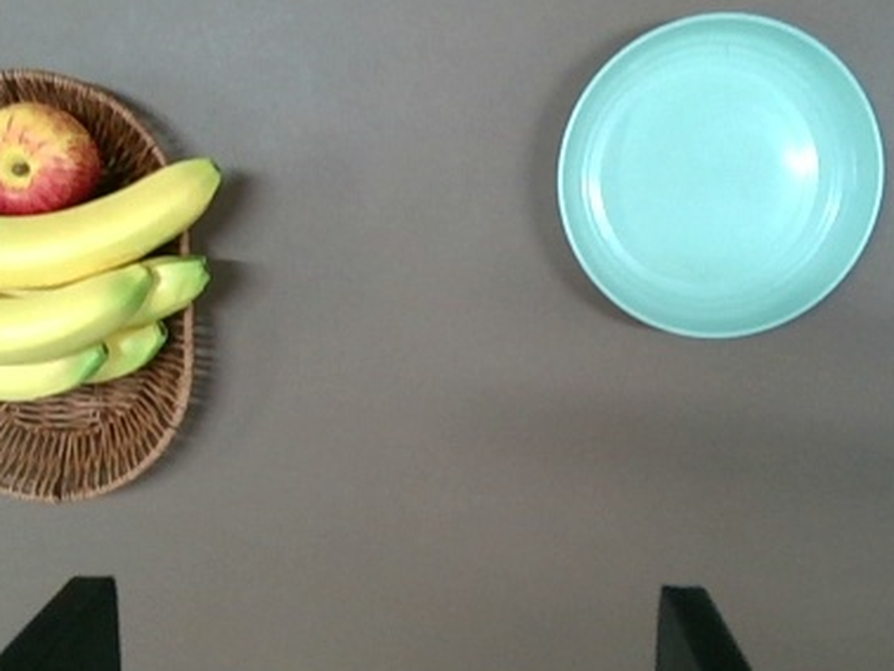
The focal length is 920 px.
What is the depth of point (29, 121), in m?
0.535
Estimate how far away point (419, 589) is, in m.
0.637
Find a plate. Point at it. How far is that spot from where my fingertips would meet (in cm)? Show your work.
Where the fingertips would meet: at (389, 637), depth: about 16.4 cm
Plate: at (722, 176), depth: about 58.2 cm
Ahead = object depth - fingertip depth = 58.2 - 16.4 = 41.8 cm
Right of the fingertips: about 18.5 cm
Down from the fingertips: about -13.6 cm
Distance = sqrt(ahead^2 + right^2 + down^2) = sqrt(41.8^2 + 18.5^2 + (-13.6)^2) = 47.7 cm
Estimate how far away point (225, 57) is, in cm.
59.2
